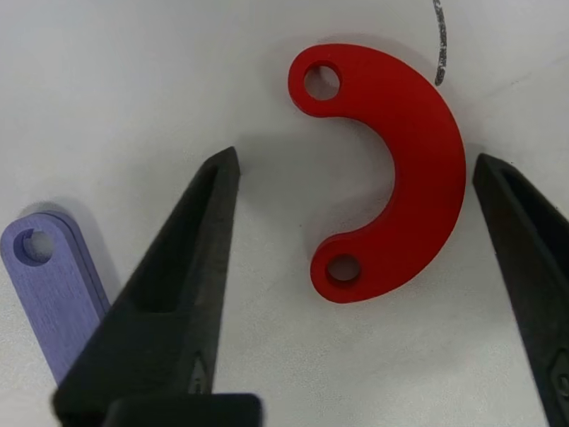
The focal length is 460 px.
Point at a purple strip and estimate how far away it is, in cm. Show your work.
Location: (54, 290)
Endpoints: (23, 307), (98, 276)
Span in pixels = sqrt((98 - 23)**2 + (307 - 276)**2) = 81 px
Actual span ~ 2.0 cm
Depth = focal length * actual span / span in pixels = 460 * 2.0 / 81 = 11.4 cm
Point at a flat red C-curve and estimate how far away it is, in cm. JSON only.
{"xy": [415, 170], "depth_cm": 12.0}
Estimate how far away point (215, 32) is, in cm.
11.3
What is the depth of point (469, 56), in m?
0.116
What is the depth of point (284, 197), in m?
0.124
